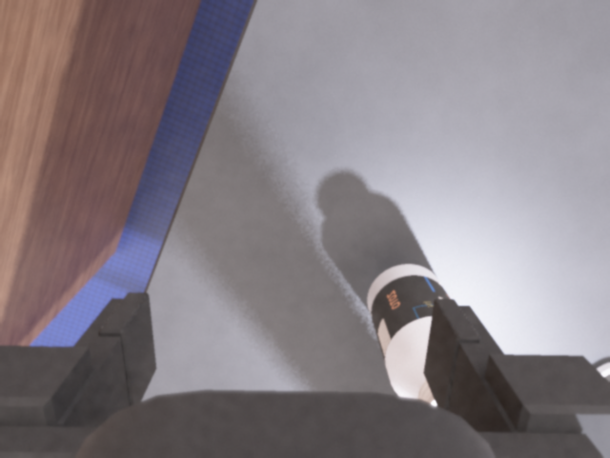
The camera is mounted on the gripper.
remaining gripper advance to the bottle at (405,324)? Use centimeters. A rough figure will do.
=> 10cm.
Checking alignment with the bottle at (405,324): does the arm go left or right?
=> Right.
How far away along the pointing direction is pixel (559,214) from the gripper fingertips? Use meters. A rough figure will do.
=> 0.16m.
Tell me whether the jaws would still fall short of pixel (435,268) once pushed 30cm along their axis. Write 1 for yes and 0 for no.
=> 0
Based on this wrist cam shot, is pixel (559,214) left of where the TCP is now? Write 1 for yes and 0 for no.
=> 0
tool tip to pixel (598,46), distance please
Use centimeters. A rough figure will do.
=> 24cm.
